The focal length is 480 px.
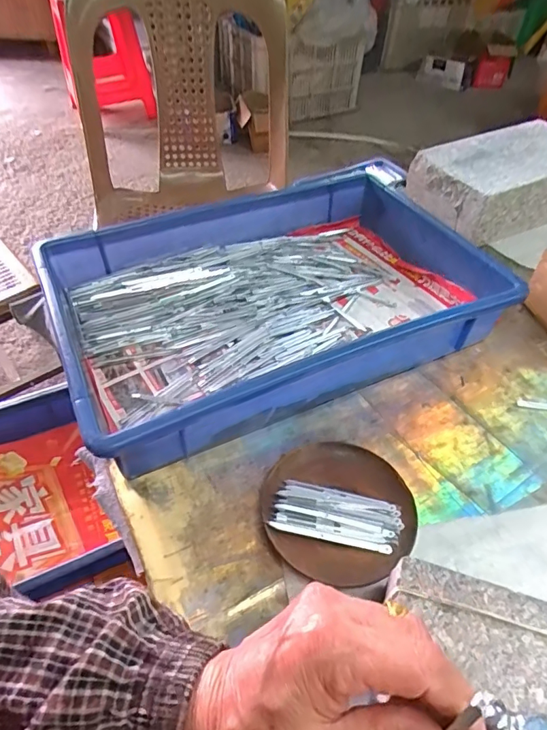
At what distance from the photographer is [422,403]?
18.15 inches

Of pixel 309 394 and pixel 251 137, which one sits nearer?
pixel 309 394

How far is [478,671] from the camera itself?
10.06 inches

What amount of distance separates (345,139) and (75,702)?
2.051 m

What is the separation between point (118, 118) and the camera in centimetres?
201.2

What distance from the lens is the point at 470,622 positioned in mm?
272

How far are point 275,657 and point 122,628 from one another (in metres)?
0.078

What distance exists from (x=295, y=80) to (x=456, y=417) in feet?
6.054

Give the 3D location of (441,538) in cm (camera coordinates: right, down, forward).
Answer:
(12.8, 13.2, 36.4)

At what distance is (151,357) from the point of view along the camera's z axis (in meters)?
0.486

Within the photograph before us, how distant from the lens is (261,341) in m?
0.496

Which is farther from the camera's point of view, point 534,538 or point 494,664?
point 534,538

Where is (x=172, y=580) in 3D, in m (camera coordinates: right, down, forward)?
(-0.073, 0.155, 0.344)

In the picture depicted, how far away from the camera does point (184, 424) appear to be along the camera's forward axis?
35.9cm

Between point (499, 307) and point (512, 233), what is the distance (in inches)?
9.73

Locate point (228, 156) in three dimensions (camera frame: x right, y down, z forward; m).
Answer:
(-0.174, -0.798, 1.835)

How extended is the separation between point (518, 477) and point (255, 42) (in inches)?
74.97

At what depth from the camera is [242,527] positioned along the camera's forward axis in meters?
0.371

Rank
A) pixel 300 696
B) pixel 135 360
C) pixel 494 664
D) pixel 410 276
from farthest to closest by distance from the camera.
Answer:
1. pixel 410 276
2. pixel 135 360
3. pixel 494 664
4. pixel 300 696

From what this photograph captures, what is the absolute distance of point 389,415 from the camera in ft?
1.479

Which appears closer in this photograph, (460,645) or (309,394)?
(460,645)

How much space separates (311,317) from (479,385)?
185 mm

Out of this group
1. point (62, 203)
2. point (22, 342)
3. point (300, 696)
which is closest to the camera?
point (300, 696)
